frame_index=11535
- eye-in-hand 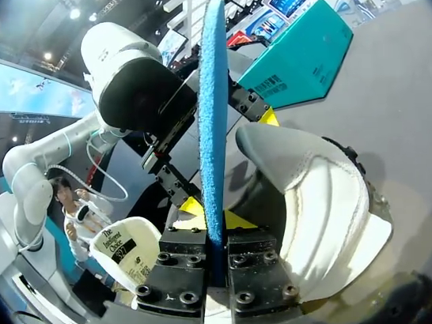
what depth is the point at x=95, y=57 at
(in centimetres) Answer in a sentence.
The depth is 16 cm.
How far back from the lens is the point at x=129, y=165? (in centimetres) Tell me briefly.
Close to 242 cm.
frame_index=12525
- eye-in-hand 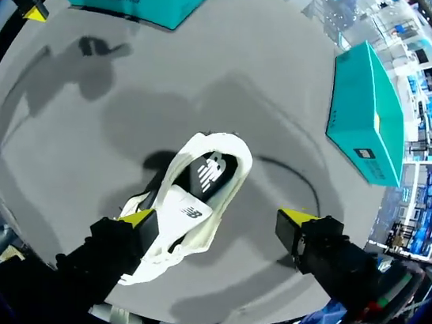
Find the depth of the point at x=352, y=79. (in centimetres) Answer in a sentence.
It's 28 cm away.
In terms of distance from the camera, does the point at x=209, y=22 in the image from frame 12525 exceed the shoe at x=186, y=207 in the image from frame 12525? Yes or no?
yes
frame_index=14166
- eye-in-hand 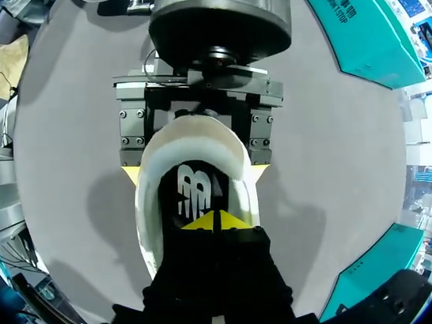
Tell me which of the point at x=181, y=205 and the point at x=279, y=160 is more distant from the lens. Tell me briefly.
Probably the point at x=279, y=160.
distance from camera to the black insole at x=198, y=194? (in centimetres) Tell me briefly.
Looks like 14 cm.
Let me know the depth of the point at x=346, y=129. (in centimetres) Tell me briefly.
Maybe 21 cm.
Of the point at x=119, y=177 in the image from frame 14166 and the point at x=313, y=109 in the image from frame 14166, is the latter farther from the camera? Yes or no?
yes
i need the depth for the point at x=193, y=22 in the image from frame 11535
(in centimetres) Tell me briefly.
Somewhere near 525 cm.
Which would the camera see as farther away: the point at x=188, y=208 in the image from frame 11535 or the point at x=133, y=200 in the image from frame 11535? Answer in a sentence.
The point at x=133, y=200 in the image from frame 11535, it's more distant.
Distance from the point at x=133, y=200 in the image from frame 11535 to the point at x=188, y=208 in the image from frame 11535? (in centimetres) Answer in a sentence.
It comes to 272 cm.
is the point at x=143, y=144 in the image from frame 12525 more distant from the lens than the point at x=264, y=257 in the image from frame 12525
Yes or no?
no
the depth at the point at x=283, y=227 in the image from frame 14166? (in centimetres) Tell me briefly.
Estimated at 20 cm.
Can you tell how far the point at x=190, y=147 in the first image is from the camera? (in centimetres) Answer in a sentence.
It's 250 cm away.
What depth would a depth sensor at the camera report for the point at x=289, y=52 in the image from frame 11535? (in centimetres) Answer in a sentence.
It's 23 cm away.
